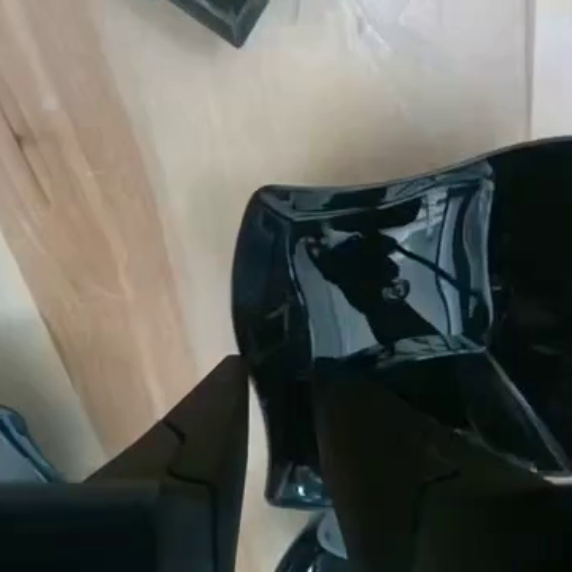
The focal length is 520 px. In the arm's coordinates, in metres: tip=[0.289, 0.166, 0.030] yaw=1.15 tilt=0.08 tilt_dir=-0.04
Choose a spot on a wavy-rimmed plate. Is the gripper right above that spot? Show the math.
Wavy-rimmed plate: at (421, 286)
Spot straight below the gripper: (282, 374)
Gap right in the image ≈ 0.028 m
Gap up in the image ≈ 0.018 m
Image right, in the arm's axes = (cos(yaw), sin(yaw)) = (cos(1.15), sin(1.15)) = (0.408, 0.913)
Image up, in the arm's axes = (-sin(yaw), cos(yaw)) = (-0.913, 0.408)
Move = gap right * image right + gap up * image up = 0.028 * (0.408, 0.913) + 0.018 * (-0.913, 0.408) = (-0.005, 0.033) m
New position = tip + move = (0.289, 0.166) + (-0.005, 0.033) = (0.284, 0.199) m
Length of the move = sqrt((-0.005)^2 + 0.033^2) = 0.033 m
Lined up (within 0.02 m)? 0.033 >= 0.02, so no
